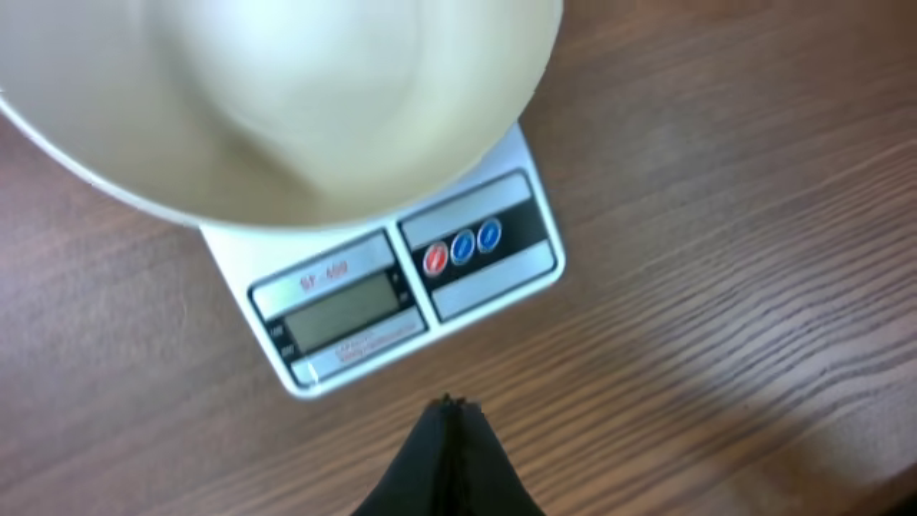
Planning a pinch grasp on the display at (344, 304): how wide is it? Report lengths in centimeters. 2.0
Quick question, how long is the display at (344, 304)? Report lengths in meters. 0.049
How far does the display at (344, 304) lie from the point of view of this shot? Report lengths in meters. 0.215
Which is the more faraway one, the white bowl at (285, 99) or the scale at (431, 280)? scale
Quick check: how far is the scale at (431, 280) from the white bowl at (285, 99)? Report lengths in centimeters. 10.1
